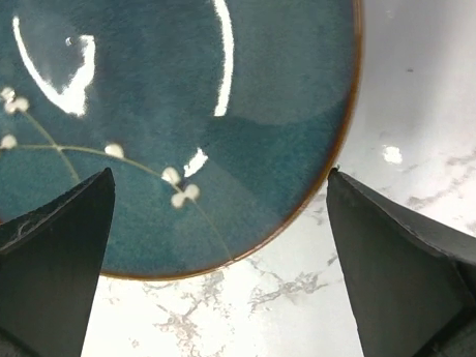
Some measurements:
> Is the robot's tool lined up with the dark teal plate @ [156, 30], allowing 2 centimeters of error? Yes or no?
no
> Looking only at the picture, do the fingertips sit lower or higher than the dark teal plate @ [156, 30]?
lower
